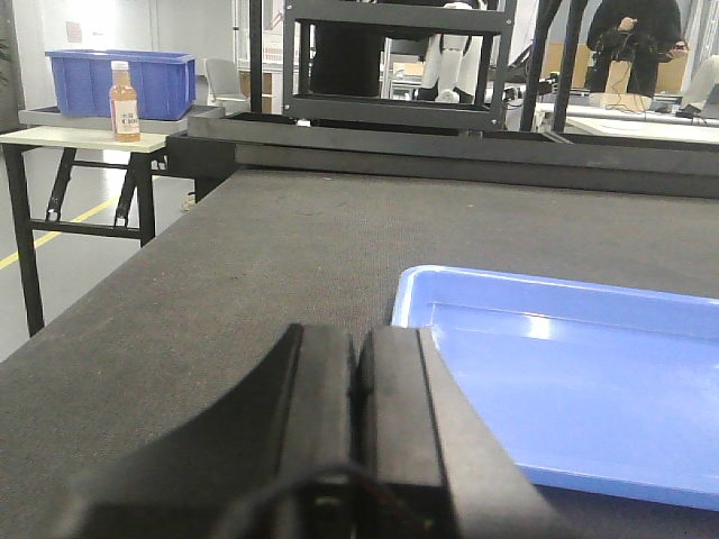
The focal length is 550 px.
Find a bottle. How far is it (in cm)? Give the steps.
Pixel: (125, 101)
Edge pixels: (120, 61), (127, 142)
Span in the image = sqrt((127 - 120)^2 + (142 - 61)^2) = 81 px
Actual span ≈ 20.3 cm
Distance = focal length * actual span / span in the image = 550 * 20.3 / 81 = 137.8 cm
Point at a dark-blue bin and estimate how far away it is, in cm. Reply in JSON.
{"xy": [157, 83], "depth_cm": 155.2}
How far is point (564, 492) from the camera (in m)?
0.311
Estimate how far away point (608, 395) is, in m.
0.407
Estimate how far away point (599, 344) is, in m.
0.479
